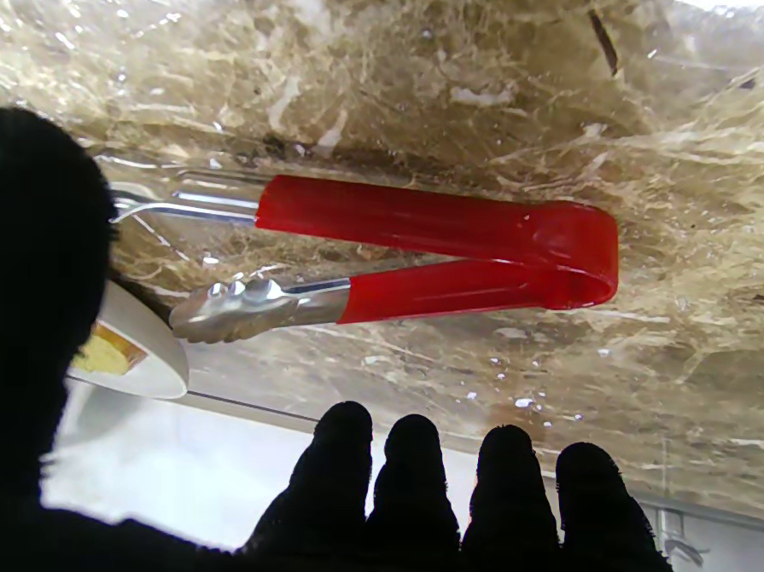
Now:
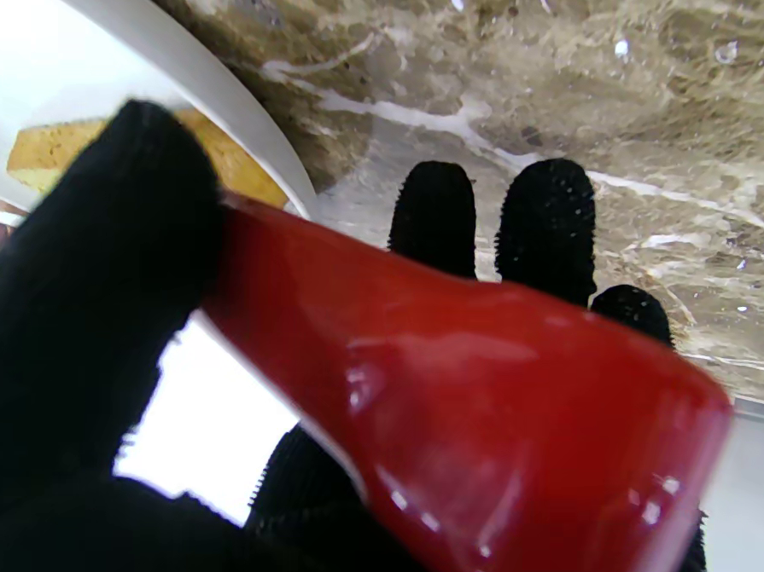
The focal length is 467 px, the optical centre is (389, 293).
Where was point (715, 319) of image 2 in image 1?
[458, 409]
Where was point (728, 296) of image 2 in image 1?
[442, 393]
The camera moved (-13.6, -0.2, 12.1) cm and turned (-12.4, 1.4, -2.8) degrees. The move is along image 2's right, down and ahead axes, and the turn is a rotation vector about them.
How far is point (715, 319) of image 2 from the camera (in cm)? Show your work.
Same point in image 1: (458, 409)
Lens distortion: small
Without the rotation = (458, 409) rotated by (12.4, -1.4, 2.8) degrees = (441, 308)
Disparity in x = 441 - 715 = -274 px
Pixels from centre = 441 - 389 = 52 px
Depth = (focal length * move right - pixels from centre * move ahead) / disparity = (467 * (-13.6) - 52 * 12.1) / (-274) = (-6351.2 - 629.2) / (-274) = -6980.4 / (-274) = 25.5 cm
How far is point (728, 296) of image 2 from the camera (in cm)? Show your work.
Same point in image 1: (442, 393)
Lens distortion: small
Without the rotation = (442, 393) rotated by (12.4, -1.4, 2.8) degrees = (427, 292)
Disparity in x = 427 - 728 = -301 px
Pixels from centre = 427 - 389 = 38 px
Depth = (focal length * move right - pixels from centre * move ahead) / disparity = (467 * (-13.6) - 38 * 12.1) / (-301) = (-6351.2 - 459.8) / (-301) = -6811 / (-301) = 22.6 cm
